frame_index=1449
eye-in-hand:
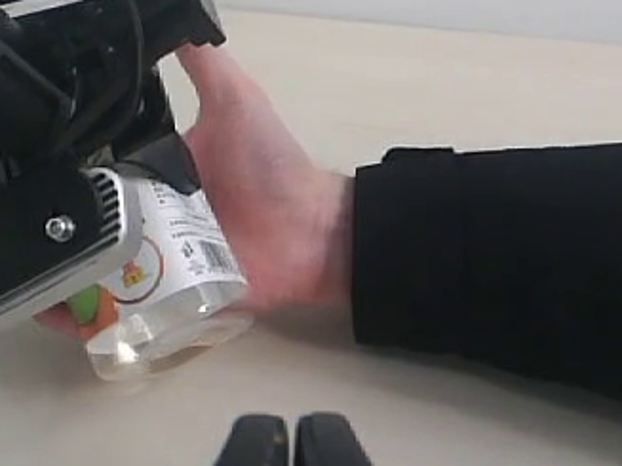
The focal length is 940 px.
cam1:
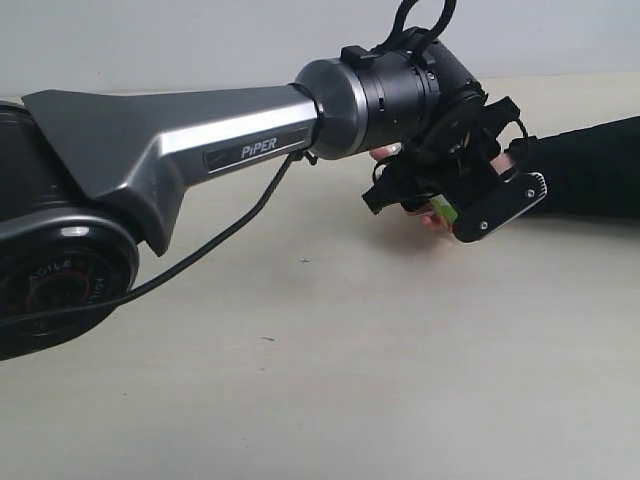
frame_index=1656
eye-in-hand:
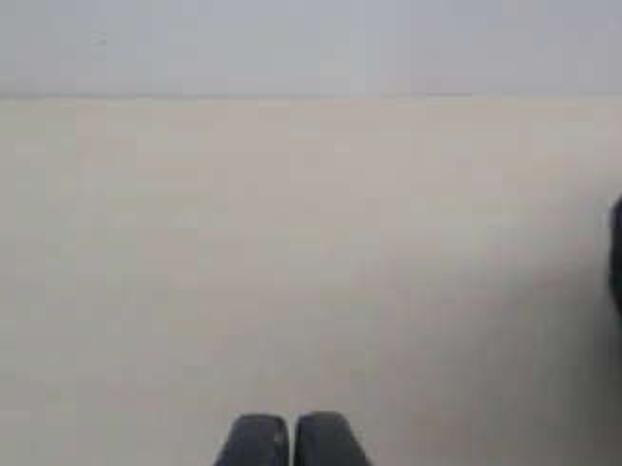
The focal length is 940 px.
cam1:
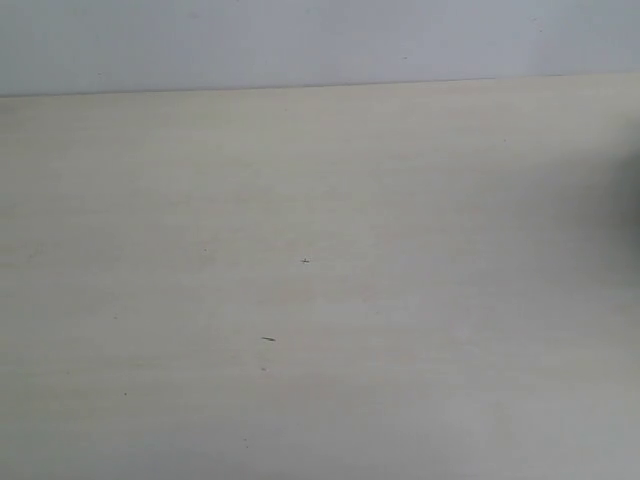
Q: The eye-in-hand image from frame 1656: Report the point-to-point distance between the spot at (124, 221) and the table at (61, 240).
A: The distance from the spot at (124, 221) to the table at (61, 240) is 4.0 centimeters.
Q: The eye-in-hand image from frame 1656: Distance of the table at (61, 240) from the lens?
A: The table at (61, 240) appears at a camera distance of 56.0 centimeters.
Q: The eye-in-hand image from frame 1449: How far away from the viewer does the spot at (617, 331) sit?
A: The distance from the camera to the spot at (617, 331) is 36.8 centimeters.
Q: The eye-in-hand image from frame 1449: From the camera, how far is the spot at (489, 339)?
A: Relative to the camera, the spot at (489, 339) sits at a depth of 39.1 centimeters.
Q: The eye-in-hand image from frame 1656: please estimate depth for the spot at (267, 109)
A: The estimated depth of the spot at (267, 109) from the camera is 69.8 centimeters.
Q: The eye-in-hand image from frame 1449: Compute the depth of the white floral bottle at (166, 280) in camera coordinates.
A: The estimated depth of the white floral bottle at (166, 280) from the camera is 31.5 centimeters.
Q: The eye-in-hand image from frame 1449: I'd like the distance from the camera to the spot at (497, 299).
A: Looking through the camera, the spot at (497, 299) is about 38.0 centimeters away.
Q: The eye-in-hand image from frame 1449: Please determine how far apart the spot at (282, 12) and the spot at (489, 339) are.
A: The distance separating the spot at (282, 12) and the spot at (489, 339) is roughly 38.0 centimeters.
